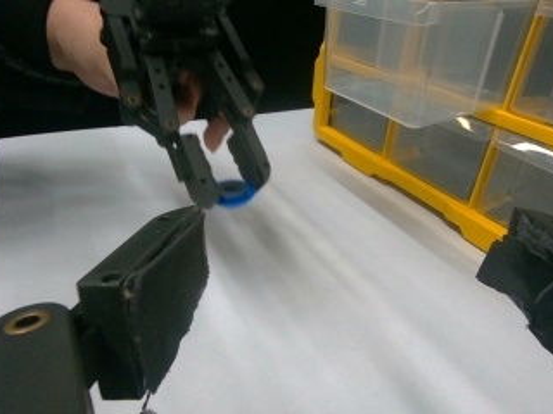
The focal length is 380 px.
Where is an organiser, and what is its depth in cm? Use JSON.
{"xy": [422, 54], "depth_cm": 24.3}
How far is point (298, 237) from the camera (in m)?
0.337
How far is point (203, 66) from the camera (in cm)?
23.7
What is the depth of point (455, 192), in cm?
36.8
